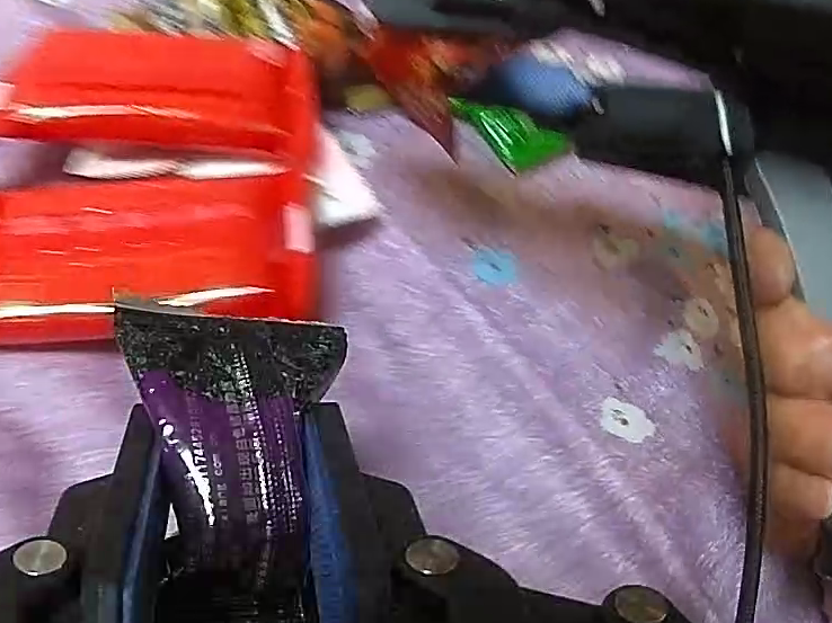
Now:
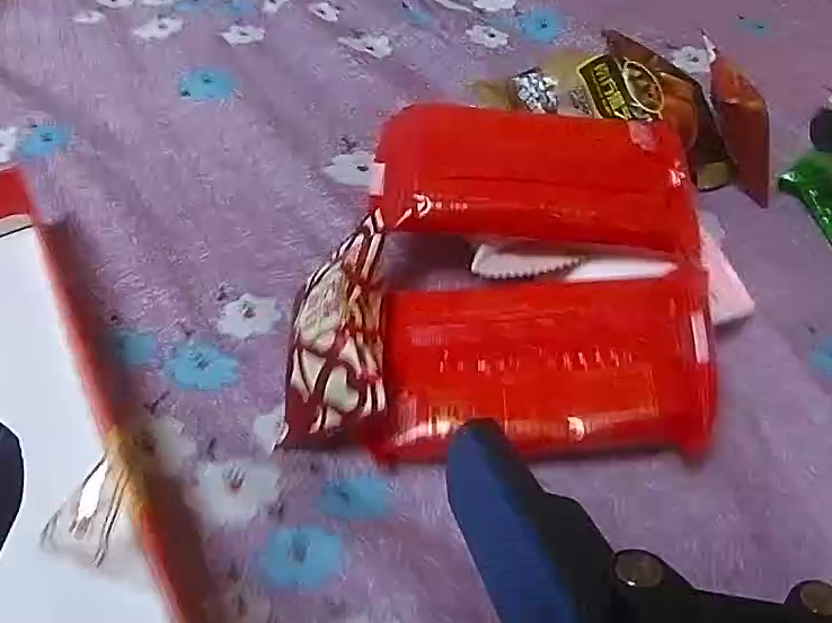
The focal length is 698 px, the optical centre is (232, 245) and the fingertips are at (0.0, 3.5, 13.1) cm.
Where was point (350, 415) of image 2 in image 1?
out of view
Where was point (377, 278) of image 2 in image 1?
out of view
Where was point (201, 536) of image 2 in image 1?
out of view
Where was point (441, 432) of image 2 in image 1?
[16, 314]
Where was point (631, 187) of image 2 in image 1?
[243, 95]
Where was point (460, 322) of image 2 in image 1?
[54, 217]
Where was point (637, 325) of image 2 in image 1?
[225, 214]
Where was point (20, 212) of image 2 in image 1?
out of view
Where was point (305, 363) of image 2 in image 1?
out of view
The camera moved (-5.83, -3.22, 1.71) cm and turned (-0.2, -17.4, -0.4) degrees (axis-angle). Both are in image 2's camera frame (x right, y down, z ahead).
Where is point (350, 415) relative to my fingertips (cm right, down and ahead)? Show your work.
Match in image 1: out of view, so can't triangulate
Depth by eye ~ 17.7 cm
Right of the camera ~ 3.1 cm
Down from the camera ~ 4.5 cm
From the fingertips = (right, down, depth) - fingertips = (3.1, 4.5, 17.7) - (0.0, 3.5, 13.1) = (3.1, 1.0, 4.6) cm
Between the fingers? no
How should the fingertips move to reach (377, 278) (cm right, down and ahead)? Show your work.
Match in image 1: out of view, so can't triangulate
Depth by eye ~ 20.1 cm
Right of the camera = (x - centre x) * depth / focal length = (377 - 232) * 20.1 / 698 = 4.2 cm
Down from the camera = (y - centre y) * depth / focal length = (278 - 245) * 20.1 / 698 = 1.0 cm
From the fingertips = (right, down, depth) - fingertips = (4.2, 1.0, 20.1) - (0.0, 3.5, 13.1) = (4.2, -2.5, 7.0) cm
Between the fingers? no
